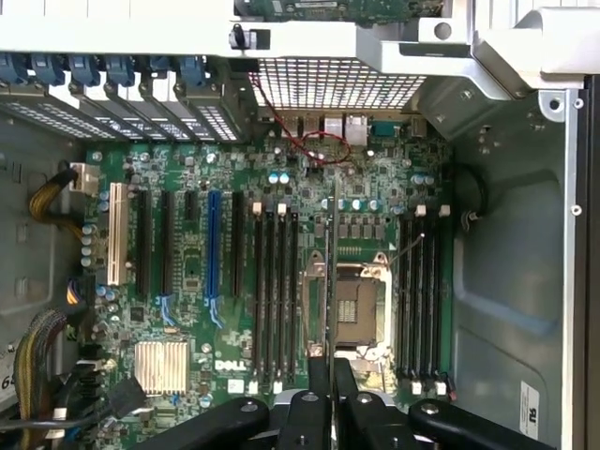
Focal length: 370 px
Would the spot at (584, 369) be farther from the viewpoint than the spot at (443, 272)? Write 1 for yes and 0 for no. 0
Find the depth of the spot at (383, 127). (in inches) 12 inches.
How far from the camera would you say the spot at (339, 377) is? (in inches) 5 inches.
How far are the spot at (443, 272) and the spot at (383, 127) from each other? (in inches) 5 inches.
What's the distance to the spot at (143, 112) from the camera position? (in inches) 10 inches.
